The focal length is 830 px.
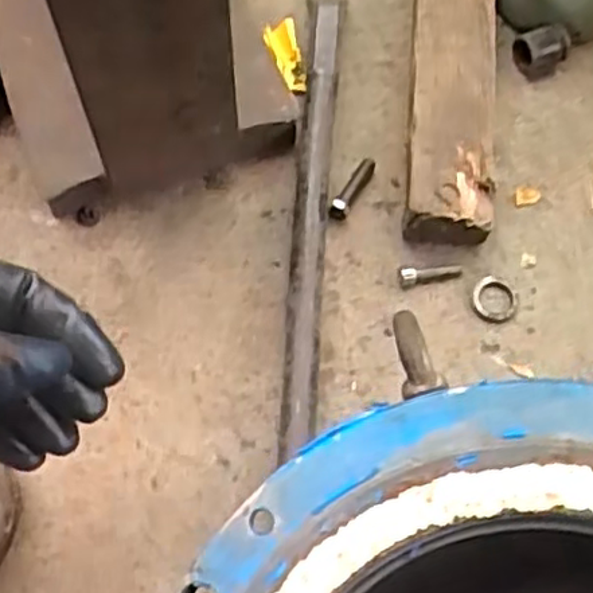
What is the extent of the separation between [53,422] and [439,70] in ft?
1.378

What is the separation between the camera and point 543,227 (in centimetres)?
65.0

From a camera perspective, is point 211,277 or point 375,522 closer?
point 375,522

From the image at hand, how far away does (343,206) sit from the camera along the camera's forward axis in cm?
63.7

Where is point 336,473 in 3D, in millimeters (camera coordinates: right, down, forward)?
(18, 79, 366)

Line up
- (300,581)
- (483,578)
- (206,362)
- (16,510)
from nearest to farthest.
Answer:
(300,581) < (483,578) < (16,510) < (206,362)

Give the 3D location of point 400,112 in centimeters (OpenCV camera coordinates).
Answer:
(8.7, -15.5, 69.7)

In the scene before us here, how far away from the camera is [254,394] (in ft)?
1.949

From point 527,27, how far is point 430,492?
49.9 centimetres

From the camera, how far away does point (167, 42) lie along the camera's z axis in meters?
0.490

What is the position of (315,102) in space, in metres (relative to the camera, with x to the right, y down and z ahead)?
(0.015, -0.152, 0.653)

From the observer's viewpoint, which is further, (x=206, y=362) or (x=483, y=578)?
(x=206, y=362)

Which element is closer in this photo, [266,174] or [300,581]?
[300,581]

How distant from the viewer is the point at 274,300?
2.049 ft

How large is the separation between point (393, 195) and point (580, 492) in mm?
357

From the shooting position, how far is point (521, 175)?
67.1 cm

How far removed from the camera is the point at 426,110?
63.1 centimetres

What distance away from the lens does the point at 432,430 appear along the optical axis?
363 millimetres

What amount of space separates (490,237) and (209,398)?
24.6 cm

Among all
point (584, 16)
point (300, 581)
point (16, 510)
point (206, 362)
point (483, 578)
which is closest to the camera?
point (300, 581)

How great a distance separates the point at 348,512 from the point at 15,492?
0.927 feet

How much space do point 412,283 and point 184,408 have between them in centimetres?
19.1

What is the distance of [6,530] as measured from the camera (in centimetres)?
53.2
